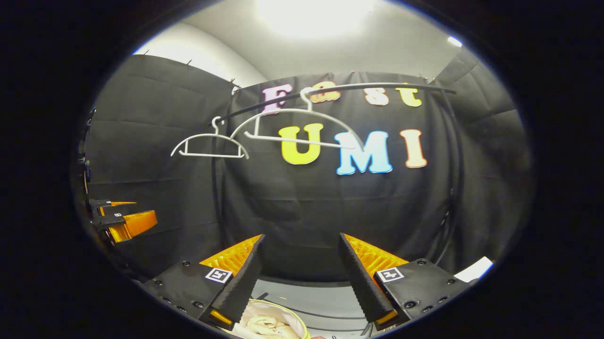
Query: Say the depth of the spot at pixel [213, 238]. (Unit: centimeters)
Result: The spot at pixel [213, 238] sits about 91.7 cm away.
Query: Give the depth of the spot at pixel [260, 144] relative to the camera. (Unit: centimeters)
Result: That's 106.7 cm.
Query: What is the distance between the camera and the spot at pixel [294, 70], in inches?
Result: That's 84.2 in.
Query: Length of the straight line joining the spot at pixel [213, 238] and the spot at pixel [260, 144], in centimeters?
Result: 91.5 cm or so.
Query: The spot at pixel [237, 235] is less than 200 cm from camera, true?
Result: Yes
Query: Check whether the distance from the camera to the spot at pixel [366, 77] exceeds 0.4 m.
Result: Yes
